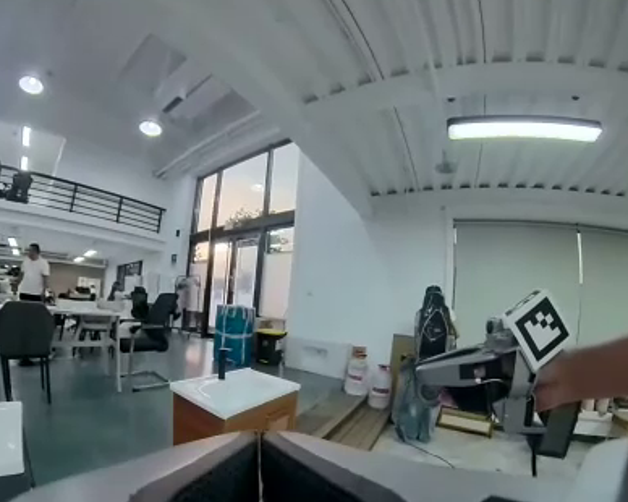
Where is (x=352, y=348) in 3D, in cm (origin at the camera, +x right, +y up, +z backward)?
(56.3, -132.1, -322.3)

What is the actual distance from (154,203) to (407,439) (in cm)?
741.3

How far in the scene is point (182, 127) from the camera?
5.33 m

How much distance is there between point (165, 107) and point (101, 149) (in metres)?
2.26

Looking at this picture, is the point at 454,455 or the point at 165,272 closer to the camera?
the point at 454,455

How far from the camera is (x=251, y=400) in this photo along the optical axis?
90.4cm

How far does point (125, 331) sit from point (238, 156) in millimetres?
4975

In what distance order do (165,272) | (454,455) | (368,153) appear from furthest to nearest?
1. (165,272)
2. (368,153)
3. (454,455)

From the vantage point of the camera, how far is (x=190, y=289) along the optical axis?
524.7 centimetres

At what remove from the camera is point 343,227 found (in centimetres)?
384.1

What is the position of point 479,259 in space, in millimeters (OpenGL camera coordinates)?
(2168, -25, -3072)

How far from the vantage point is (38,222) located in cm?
330.4

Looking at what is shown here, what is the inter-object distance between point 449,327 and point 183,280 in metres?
5.39

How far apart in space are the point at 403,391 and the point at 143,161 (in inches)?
296.21

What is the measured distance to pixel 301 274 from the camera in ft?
13.00

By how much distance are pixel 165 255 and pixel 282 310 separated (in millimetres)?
3805

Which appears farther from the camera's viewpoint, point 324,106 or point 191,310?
point 191,310

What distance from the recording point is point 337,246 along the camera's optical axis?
3.81 meters

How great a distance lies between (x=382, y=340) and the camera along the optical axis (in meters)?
3.12

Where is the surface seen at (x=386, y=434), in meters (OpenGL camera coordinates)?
(0.808, -1.747, -1.997)

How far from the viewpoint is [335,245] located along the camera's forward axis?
12.570 ft

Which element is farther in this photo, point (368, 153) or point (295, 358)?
point (295, 358)

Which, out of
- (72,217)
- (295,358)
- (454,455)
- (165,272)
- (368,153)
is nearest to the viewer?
(454,455)
